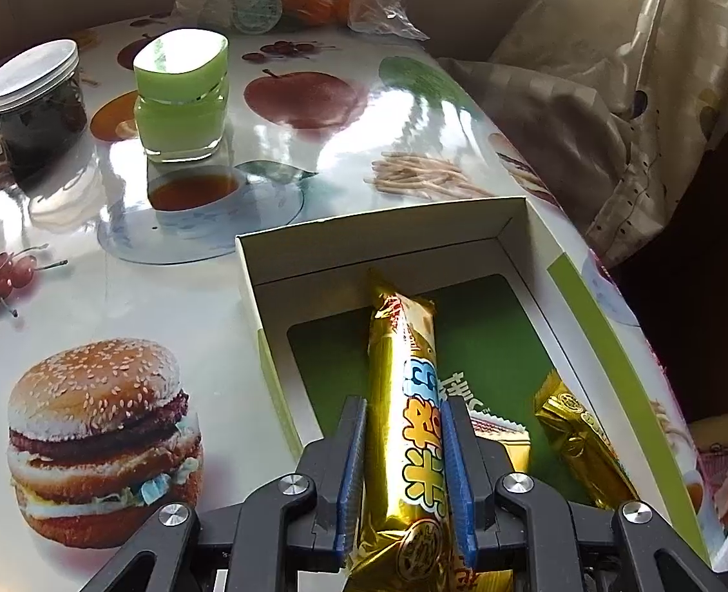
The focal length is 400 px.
From where the camera stands, is the green jar @ (184,94) or the long gold snack bar @ (403,410) closer? Answer in JSON. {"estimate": "long gold snack bar"}
From where the camera stands, is point (80,467) or the table @ (81,287) closer? Answer in JSON. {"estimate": "point (80,467)"}
From where the camera stands, is point (133,374) or point (149,197) closer? Answer in JSON. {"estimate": "point (133,374)"}
